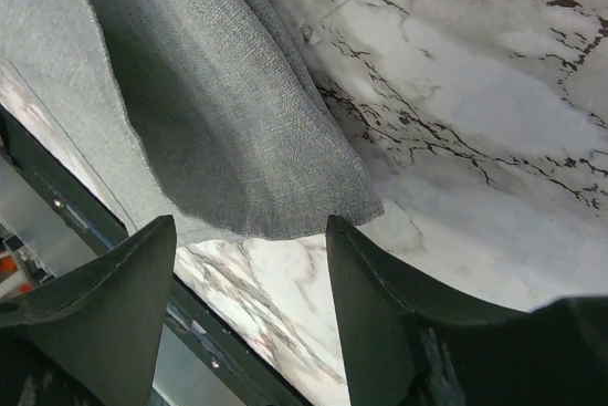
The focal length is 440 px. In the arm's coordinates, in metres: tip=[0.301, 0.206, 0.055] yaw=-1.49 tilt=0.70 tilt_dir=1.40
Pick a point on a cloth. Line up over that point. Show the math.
Cloth: pixel (123, 10)
Where the gripper would land: (297, 181)
Error right in the image ≈ -0.094 m
Error up in the image ≈ 0.045 m
Image right, in the arm's axes = (cos(yaw), sin(yaw)) = (cos(-1.49), sin(-1.49)) = (0.081, -0.997)
Image up, in the arm's axes = (-sin(yaw), cos(yaw)) = (0.997, 0.081)
Move = error right · image right + error up · image up = -0.094 · (0.081, -0.997) + 0.045 · (0.997, 0.081) = (0.037, 0.097) m
New position = tip + move = (0.301, 0.206) + (0.037, 0.097) = (0.338, 0.303) m
Length of the move = √(0.037² + 0.097²) = 0.104 m
Lined up already (within 0.02 m)? 0.104 ≥ 0.02, so no
